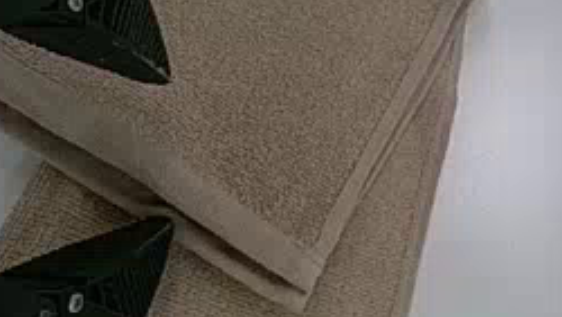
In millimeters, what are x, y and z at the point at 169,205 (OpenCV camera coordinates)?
(-43, 19, 201)

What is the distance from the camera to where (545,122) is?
297mm

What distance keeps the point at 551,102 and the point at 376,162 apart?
0.509 feet

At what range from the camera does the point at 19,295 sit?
0.119 m

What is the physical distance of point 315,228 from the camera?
0.706ft

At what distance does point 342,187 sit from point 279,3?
0.100 meters

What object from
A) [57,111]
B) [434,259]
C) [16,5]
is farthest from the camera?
[434,259]

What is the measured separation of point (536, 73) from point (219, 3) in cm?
21.5

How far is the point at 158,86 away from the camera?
0.216 meters

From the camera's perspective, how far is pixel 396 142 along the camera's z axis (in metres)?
0.246

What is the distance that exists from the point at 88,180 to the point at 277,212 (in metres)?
0.075

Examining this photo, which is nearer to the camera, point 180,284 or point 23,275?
point 23,275

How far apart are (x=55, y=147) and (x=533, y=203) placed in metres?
0.248

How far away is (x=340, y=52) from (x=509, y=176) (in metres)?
0.125

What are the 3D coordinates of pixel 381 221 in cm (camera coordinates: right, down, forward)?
(4.9, 3.0, 23.3)

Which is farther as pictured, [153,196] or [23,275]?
[153,196]

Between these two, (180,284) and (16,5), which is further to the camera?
(180,284)

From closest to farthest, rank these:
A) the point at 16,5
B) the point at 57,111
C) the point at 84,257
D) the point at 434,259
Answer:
1. the point at 16,5
2. the point at 84,257
3. the point at 57,111
4. the point at 434,259

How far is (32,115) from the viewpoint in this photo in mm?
188

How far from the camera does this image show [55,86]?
0.194 metres

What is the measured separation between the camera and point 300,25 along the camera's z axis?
0.814ft

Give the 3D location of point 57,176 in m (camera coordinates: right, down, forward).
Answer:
(-0.085, 0.007, 0.200)

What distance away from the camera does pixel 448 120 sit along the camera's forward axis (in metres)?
0.262
